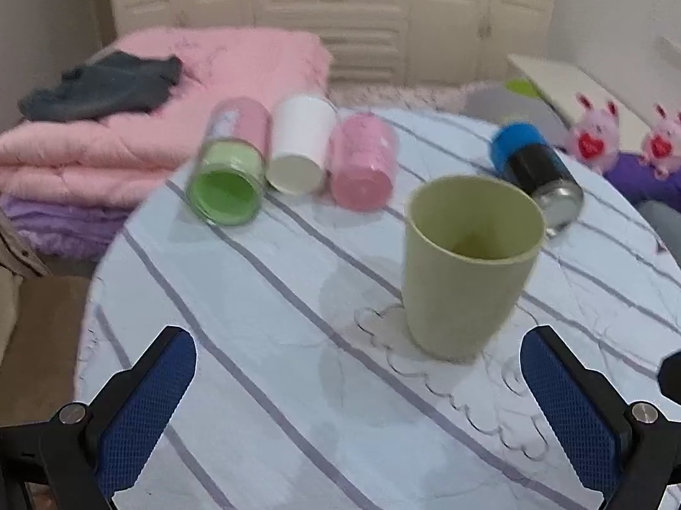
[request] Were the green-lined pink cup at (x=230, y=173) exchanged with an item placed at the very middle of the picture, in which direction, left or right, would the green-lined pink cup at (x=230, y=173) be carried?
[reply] right
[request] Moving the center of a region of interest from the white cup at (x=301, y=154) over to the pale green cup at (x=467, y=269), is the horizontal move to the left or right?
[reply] right
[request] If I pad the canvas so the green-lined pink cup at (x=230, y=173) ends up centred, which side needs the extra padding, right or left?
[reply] left
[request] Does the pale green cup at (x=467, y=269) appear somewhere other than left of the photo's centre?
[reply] yes
